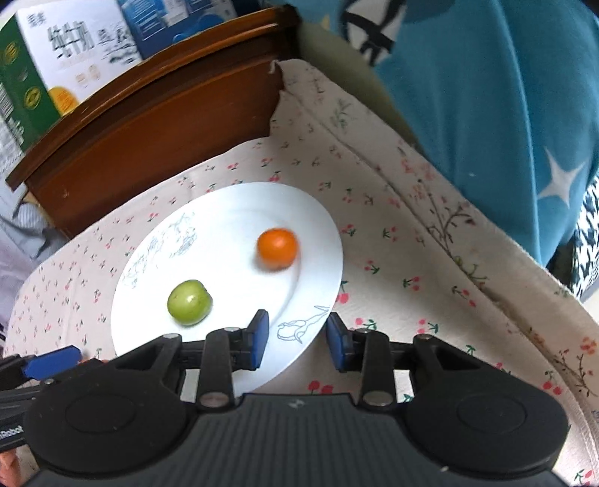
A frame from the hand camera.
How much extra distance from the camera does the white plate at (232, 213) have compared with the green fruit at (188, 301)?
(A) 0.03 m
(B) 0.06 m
B
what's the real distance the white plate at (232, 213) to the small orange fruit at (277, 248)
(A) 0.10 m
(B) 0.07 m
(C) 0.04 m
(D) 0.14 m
B
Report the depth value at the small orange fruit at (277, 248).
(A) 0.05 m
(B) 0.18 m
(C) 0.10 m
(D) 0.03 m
B
